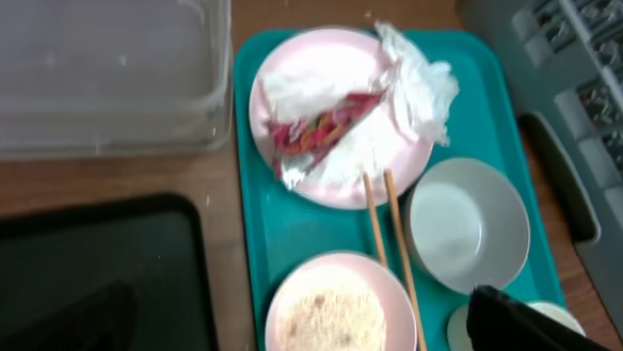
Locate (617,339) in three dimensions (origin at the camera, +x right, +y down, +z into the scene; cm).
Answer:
(32.2, 17.3, 36.9)

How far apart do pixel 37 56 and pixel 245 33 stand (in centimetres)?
19.1

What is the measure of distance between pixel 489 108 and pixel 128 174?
1.270 ft

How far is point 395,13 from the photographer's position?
408 mm

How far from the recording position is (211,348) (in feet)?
0.922

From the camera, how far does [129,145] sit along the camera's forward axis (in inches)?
11.92

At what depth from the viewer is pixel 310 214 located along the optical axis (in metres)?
0.325

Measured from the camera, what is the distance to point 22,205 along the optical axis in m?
0.276

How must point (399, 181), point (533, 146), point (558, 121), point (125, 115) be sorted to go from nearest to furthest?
point (125, 115) → point (399, 181) → point (558, 121) → point (533, 146)

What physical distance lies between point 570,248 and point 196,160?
0.407 meters

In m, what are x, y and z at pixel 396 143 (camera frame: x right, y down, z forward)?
(0.086, -0.033, 0.356)

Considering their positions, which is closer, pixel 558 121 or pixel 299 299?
pixel 299 299

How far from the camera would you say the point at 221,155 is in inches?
12.73

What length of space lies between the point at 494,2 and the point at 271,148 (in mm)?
302

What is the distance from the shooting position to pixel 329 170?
0.333 m

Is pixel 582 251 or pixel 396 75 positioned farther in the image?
pixel 582 251

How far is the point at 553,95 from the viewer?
0.361 m

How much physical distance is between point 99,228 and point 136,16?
0.677 feet

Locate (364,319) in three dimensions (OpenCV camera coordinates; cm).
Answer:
(4.5, 12.4, 29.7)

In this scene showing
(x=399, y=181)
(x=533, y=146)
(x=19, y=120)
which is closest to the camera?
(x=19, y=120)

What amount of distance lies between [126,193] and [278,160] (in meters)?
0.137

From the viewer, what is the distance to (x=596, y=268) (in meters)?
0.370

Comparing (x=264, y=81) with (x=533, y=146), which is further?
(x=533, y=146)
